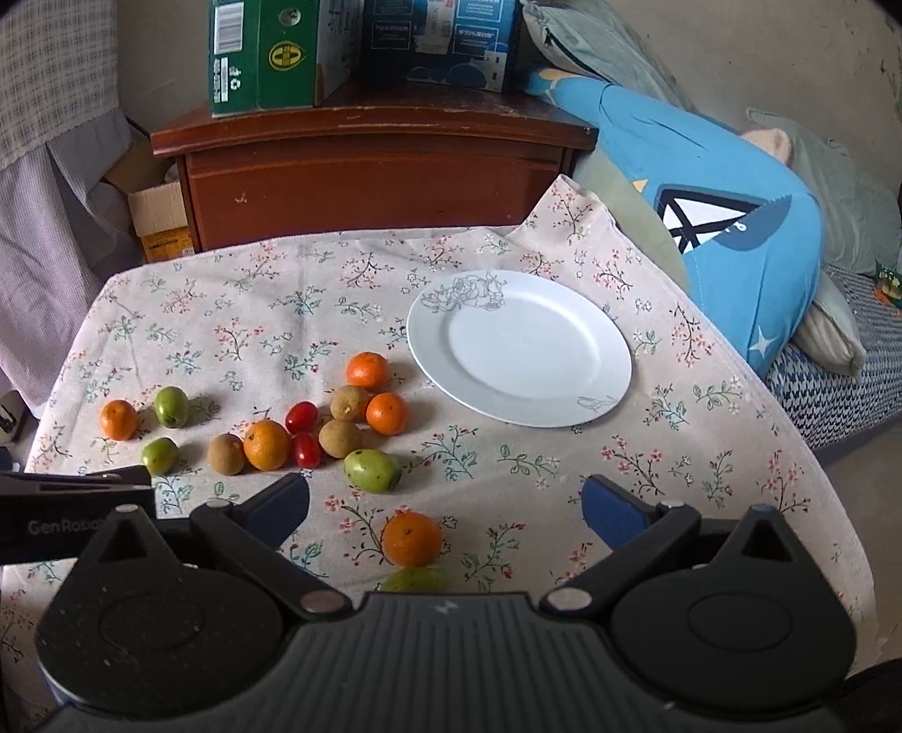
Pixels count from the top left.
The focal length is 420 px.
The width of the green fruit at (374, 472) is 3.6 cm.
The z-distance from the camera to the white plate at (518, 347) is 37.7 cm.
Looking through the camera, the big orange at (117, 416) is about 25.1 cm away.
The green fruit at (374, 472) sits 25.4 cm from the camera.
